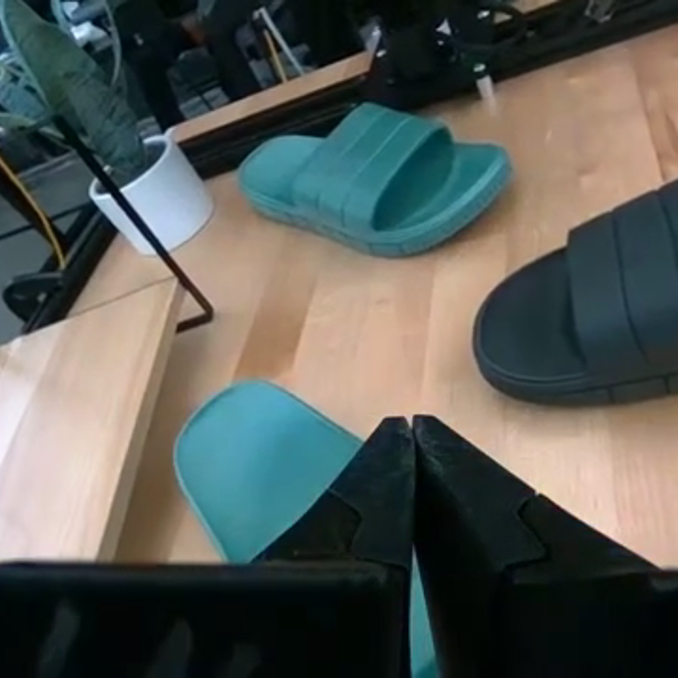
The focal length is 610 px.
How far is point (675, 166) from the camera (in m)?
0.38
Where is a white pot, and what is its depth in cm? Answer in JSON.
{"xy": [168, 194], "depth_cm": 57.3}
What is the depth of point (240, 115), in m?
0.73
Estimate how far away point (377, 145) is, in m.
0.44
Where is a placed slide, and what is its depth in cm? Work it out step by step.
Location: (385, 187)
Edges: (348, 244), (396, 111)
Span in pixels = √((396 - 348)² + (244 - 111)²) = 141 px
True span ≈ 10.5 cm
Depth = focal length × true span / span in pixels = 610 × 10.5 / 141 = 45.4 cm
